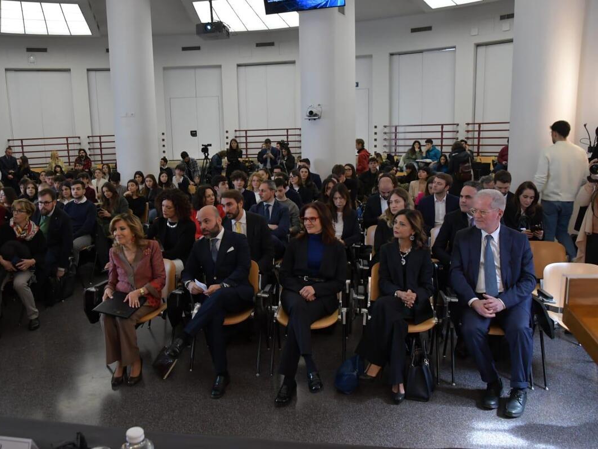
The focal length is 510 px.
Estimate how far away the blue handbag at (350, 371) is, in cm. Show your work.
Edges: (355, 354), (342, 393)
True span ≈ 28.1 cm
Span in pixels = √((355 - 342)² + (393 - 354)²) = 41 px
Distance = focal length × true span / span in pixels = 510 × 28.1 / 41 = 349.5 cm
